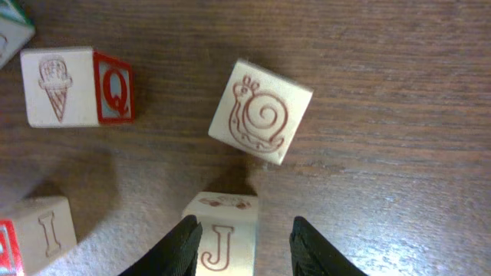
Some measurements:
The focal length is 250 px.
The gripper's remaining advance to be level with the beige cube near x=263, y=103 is 17 millimetres.
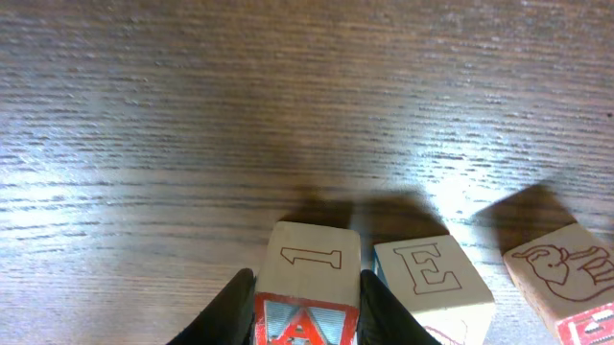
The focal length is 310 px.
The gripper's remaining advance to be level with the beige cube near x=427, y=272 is 6 millimetres.
